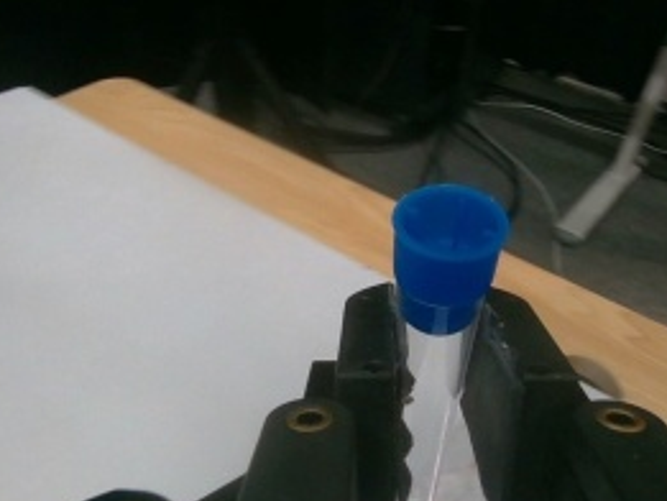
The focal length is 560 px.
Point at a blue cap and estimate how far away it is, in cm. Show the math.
Position in the image: (448, 254)
Endpoints: (394, 259), (497, 259)
Size in pixels = 497 - 394 = 103 px
True size ≈ 1.2 cm
Distance = focal length × true size / size in pixels = 560 × 1.2 / 103 = 6.5 cm
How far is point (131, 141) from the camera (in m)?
0.500
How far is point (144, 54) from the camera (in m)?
1.396
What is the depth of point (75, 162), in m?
0.437
